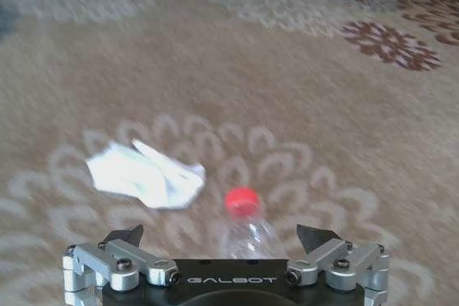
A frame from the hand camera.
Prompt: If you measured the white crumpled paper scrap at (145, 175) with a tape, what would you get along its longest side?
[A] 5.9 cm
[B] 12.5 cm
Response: [B] 12.5 cm

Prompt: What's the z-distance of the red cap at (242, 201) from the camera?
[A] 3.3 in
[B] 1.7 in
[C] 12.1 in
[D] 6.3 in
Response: [C] 12.1 in

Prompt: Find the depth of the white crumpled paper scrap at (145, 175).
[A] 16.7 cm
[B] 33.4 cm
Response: [B] 33.4 cm

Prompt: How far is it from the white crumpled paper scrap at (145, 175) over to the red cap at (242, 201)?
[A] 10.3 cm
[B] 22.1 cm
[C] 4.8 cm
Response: [A] 10.3 cm

